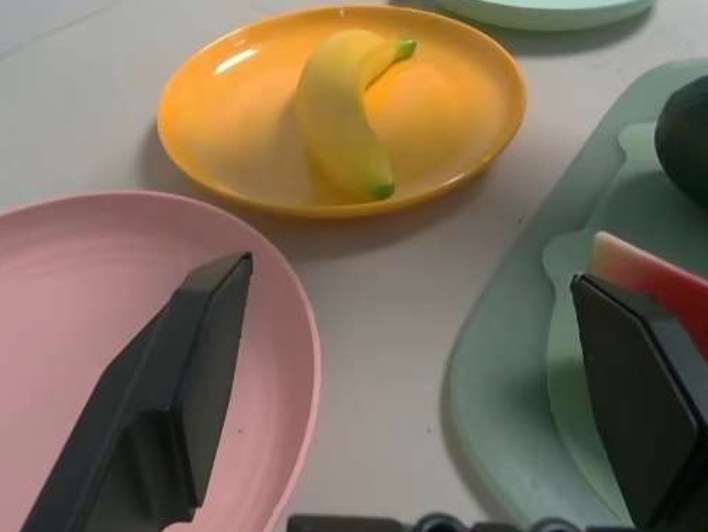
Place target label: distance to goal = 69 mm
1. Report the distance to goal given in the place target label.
69 mm
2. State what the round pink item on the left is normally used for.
It is a plate, normally used for holding or serving food.
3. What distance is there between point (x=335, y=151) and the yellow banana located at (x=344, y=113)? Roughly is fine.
approx. 22 mm
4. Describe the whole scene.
Several colorful dishes sit on a pale surface, including a pink plate, an orange-yellow plate holding a banana, and a green tray. A red piece with a pale edge and a dark rounded object are on the green tray at the right. Two black gripper fingers reach in from the lower left and lower right.
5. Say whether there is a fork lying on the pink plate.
No, there is no fork visible on the pink plate.
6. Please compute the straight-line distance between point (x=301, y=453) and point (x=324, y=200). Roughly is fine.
approx. 132 mm
